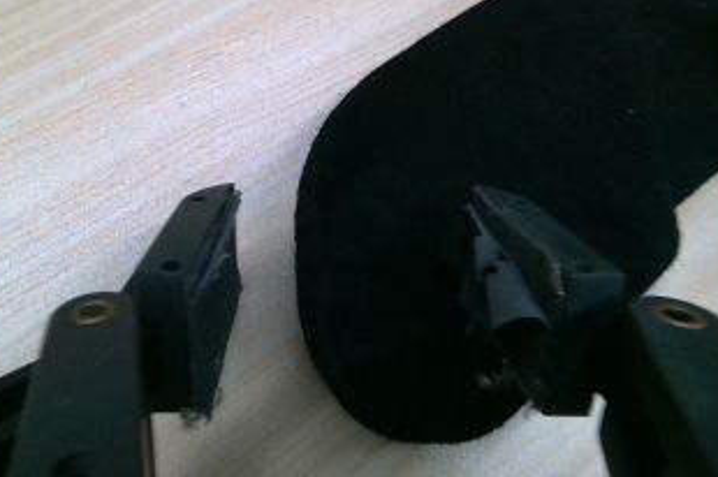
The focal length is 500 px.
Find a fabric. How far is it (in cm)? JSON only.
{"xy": [605, 82], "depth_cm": 13.4}
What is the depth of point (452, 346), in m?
0.096
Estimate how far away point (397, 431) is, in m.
0.091
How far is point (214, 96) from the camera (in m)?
0.132
